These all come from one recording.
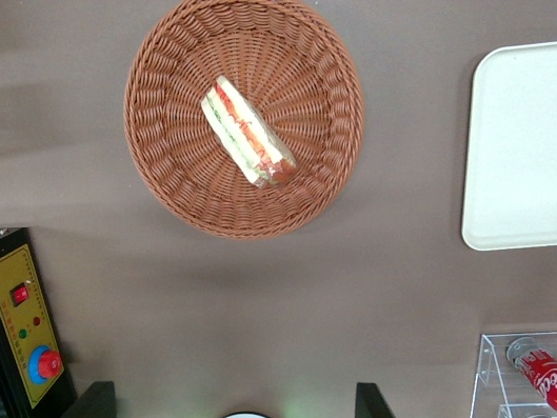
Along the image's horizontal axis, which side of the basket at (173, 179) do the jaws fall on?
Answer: right
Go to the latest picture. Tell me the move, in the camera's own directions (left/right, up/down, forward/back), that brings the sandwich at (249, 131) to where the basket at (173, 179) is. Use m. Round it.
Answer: 0.11 m to the left, 0.04 m down, 0.09 m forward
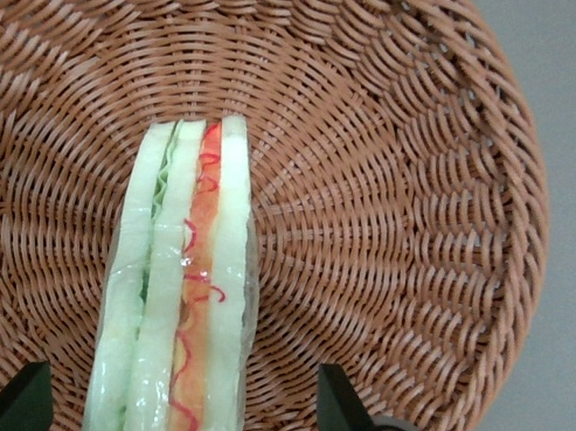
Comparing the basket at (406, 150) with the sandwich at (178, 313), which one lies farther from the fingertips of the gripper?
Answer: the basket
